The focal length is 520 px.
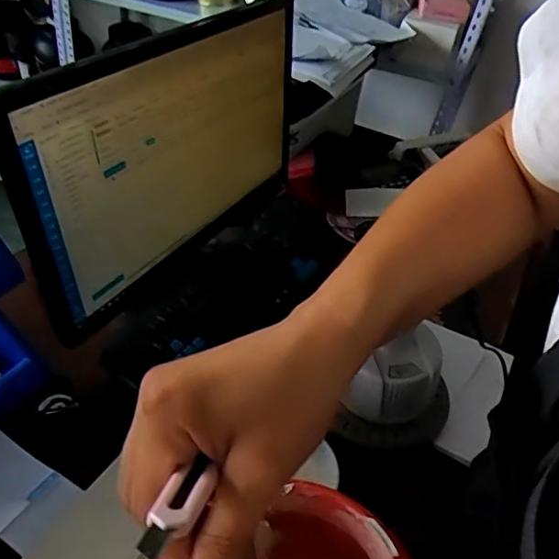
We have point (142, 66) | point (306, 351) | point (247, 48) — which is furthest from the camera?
point (247, 48)

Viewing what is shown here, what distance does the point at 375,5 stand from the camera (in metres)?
1.444

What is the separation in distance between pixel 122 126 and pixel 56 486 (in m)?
0.407

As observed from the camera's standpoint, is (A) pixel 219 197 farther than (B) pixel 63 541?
Yes

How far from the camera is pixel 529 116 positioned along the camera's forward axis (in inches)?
12.19

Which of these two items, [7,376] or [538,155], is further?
[7,376]

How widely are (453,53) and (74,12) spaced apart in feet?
5.986

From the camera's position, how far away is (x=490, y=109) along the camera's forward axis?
1639 mm

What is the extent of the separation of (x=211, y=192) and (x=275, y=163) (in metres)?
0.189

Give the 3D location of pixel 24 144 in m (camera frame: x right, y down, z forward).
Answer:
(-0.247, -0.130, 0.502)

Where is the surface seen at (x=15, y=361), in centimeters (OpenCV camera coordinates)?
(-34.4, 10.6, 67.4)

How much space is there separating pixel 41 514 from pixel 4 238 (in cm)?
29.2

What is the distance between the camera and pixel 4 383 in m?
0.660

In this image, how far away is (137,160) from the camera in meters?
0.637

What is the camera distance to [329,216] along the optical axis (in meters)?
1.087

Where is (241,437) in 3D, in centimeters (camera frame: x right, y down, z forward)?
(-1.4, 6.0, 19.9)

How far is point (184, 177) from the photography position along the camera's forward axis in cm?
73.5

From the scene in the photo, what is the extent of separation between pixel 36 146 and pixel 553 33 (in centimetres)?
45.0

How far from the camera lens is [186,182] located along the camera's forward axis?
0.740 meters

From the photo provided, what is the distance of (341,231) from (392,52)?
0.586 m

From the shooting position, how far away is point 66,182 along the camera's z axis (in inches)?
22.15

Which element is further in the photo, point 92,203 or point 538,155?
point 92,203

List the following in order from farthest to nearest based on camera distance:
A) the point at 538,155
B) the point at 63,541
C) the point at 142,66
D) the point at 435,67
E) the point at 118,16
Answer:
the point at 118,16, the point at 435,67, the point at 142,66, the point at 63,541, the point at 538,155
